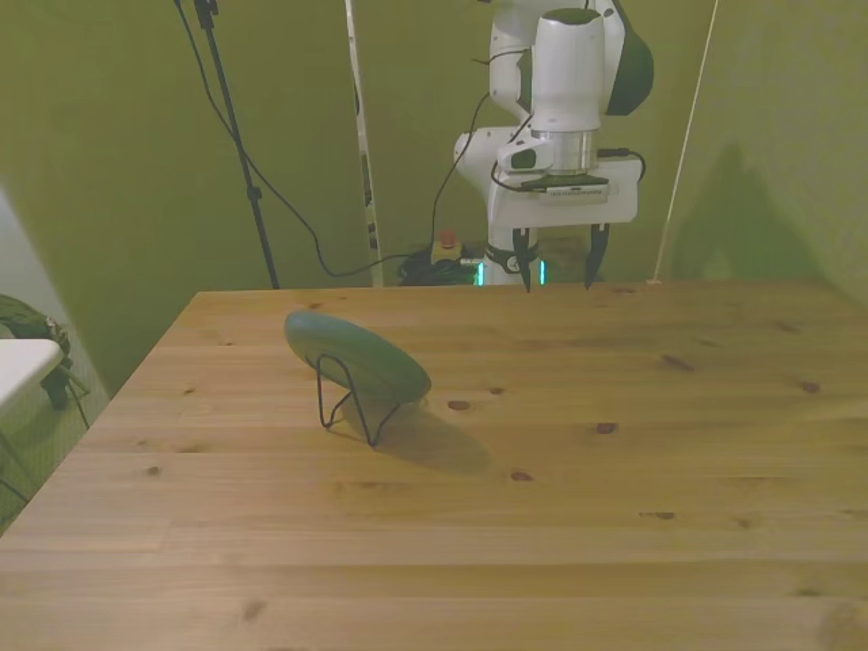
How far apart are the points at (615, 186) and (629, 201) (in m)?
0.029
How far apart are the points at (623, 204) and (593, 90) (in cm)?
15.4
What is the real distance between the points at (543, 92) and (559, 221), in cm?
16.3
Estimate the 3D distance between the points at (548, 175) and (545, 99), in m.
0.093
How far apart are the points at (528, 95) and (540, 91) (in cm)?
4.9
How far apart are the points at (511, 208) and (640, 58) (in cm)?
24.4
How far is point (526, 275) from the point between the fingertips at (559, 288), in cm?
5.7
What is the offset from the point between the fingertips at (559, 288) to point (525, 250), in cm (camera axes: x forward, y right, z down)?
-3.8, -5.6, -5.0
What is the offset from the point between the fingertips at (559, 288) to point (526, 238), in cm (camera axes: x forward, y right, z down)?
-4.6, -5.6, -6.6
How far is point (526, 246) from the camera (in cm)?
72.8
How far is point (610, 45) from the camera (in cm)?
67.8
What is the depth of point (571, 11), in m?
0.612
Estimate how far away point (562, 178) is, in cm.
66.7
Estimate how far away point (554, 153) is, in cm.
64.3
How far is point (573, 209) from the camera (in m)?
0.697
